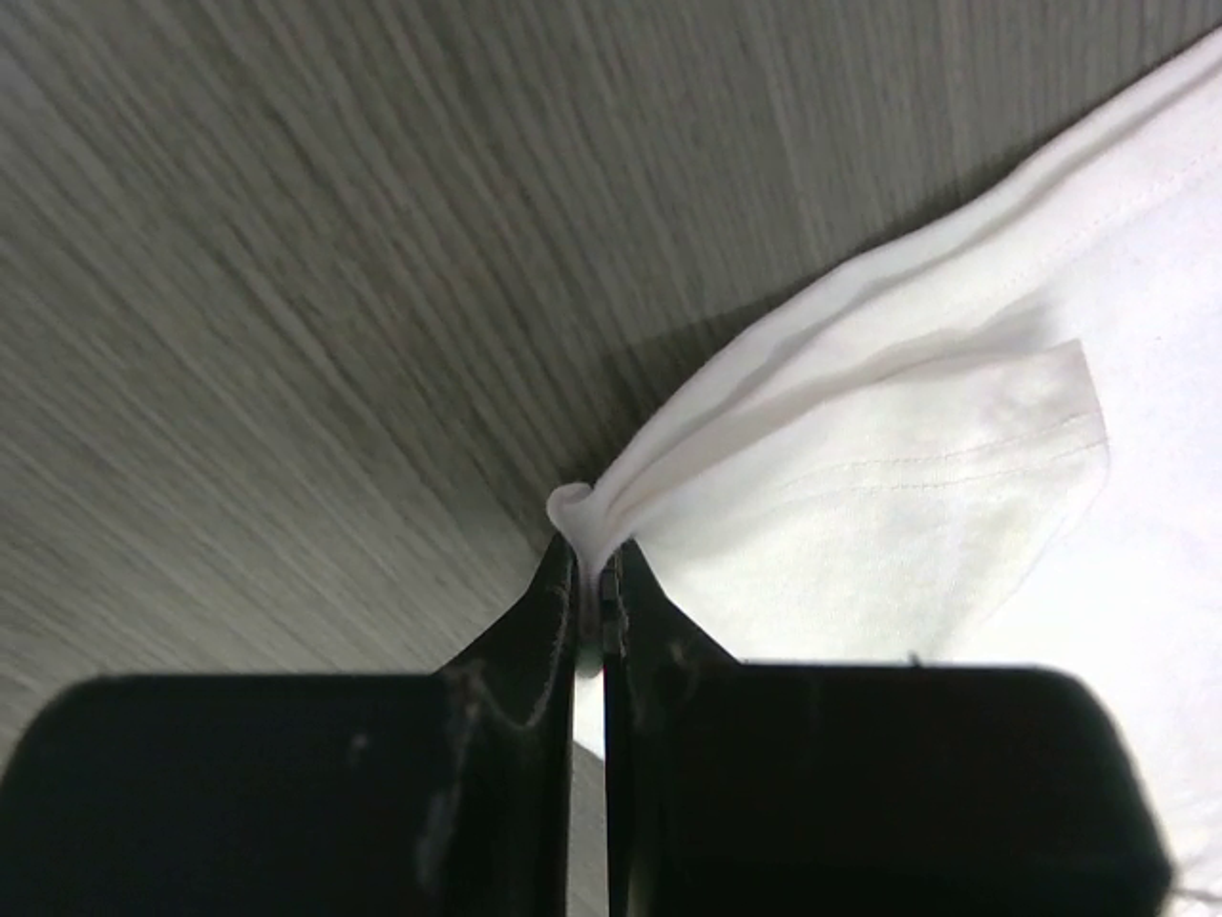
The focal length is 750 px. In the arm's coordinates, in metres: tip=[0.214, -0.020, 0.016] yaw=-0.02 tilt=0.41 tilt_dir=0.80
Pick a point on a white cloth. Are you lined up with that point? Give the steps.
White cloth: pixel (871, 482)
Spot straight below the gripper: (588, 537)
Gap right in the picture ≈ 0.060 m
Gap up in the picture ≈ 0.007 m
Picture right, in the arm's axes = (cos(yaw), sin(yaw)) = (cos(-0.02), sin(-0.02)) = (1.000, -0.020)
Picture up, in the arm's axes = (-sin(yaw), cos(yaw)) = (0.020, 1.000)
Move = gap right · picture right + gap up · picture up = 0.060 · (1.000, -0.020) + 0.007 · (0.020, 1.000) = (0.060, 0.006) m
Goal = tip + move = (0.214, -0.020) + (0.060, 0.006) = (0.274, -0.014) m
Length of the move = √(0.060² + 0.006²) = 0.060 m
Lined up (within 0.02 m)? 0.060 ≥ 0.02, so no
